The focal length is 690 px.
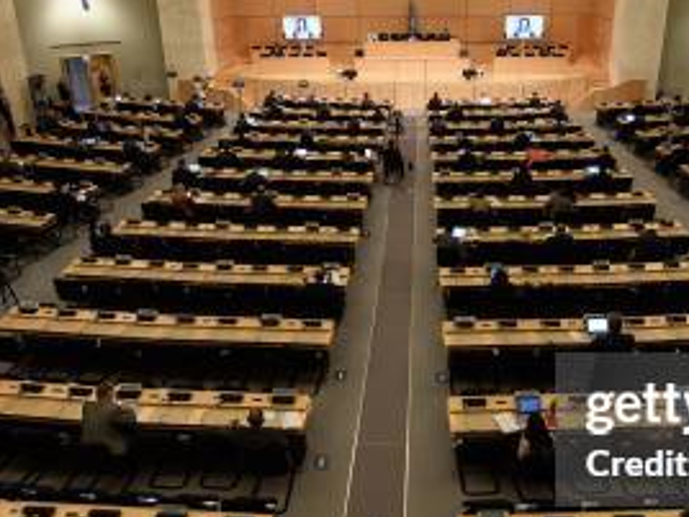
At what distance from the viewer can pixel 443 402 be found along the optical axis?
896 cm

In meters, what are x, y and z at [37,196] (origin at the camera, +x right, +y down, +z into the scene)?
(-6.39, -1.30, 15.37)

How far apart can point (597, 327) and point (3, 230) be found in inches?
427

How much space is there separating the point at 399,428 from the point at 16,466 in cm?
450

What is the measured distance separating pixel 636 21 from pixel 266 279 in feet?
63.5

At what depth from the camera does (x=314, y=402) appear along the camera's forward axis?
9.10 meters

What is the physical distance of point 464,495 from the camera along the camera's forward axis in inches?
292

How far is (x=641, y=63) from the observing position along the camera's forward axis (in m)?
24.0

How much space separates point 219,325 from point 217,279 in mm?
1368

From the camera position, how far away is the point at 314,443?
8.36 meters

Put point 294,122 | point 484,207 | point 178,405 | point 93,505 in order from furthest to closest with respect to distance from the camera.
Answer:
point 294,122 → point 484,207 → point 178,405 → point 93,505

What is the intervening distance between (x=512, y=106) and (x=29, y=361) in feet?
52.8

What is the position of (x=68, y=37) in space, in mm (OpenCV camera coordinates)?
(-9732, -7918, 25899)

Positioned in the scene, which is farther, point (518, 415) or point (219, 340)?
point (219, 340)

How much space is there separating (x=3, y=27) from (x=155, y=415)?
1915cm

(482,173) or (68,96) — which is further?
(68,96)

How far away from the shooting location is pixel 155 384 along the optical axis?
31.9ft

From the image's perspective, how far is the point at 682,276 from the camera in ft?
33.3

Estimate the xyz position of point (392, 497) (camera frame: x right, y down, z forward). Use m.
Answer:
(0.55, 2.58, 7.47)

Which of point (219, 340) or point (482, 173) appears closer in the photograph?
point (219, 340)

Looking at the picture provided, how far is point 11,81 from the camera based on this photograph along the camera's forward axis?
22892 millimetres

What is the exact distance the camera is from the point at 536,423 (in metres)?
6.68

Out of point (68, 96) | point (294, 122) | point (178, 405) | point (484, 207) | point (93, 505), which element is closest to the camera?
point (93, 505)
